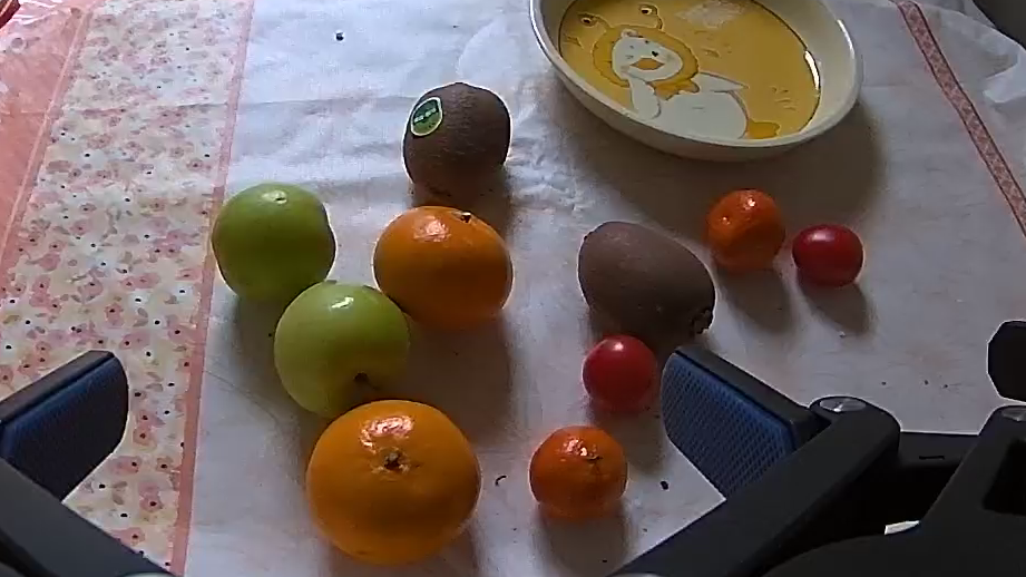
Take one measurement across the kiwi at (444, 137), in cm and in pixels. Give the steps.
True size: about 4.9 cm
Edge pixels: (405, 128), (506, 153)
Size in the image = sqrt((506 - 405)^2 + (153 - 128)^2) = 104 px
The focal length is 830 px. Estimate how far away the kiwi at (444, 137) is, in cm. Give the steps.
Distance from the camera = focal length * true size / size in the image = 830 * 4.9 / 104 = 39.1 cm
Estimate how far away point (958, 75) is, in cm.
46.0
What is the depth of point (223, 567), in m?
0.284
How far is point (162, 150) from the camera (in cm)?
43.1
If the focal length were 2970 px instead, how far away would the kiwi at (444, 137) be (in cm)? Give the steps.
Distance from the camera = focal length * true size / size in the image = 2970 * 4.9 / 104 = 139.9 cm
